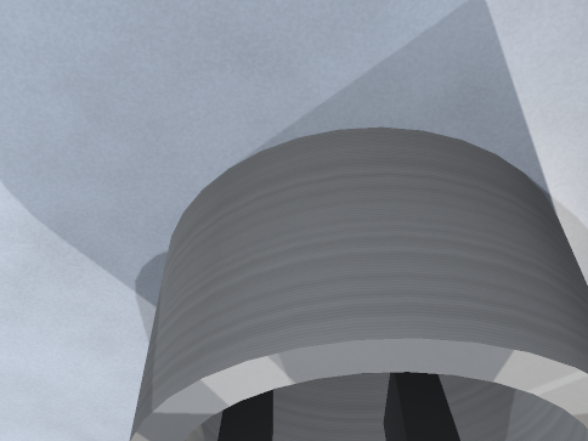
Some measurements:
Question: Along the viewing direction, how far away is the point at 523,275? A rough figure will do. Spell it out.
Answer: Ten centimetres

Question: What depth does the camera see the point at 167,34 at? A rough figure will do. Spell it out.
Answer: Eleven centimetres

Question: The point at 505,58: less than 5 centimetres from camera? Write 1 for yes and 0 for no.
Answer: 0

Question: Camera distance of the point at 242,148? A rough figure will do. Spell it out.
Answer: Thirteen centimetres

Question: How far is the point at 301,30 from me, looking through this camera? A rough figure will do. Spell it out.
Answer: Eleven centimetres

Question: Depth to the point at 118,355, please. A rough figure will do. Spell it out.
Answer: Eighteen centimetres

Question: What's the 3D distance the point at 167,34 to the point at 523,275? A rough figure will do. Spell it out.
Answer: Seven centimetres

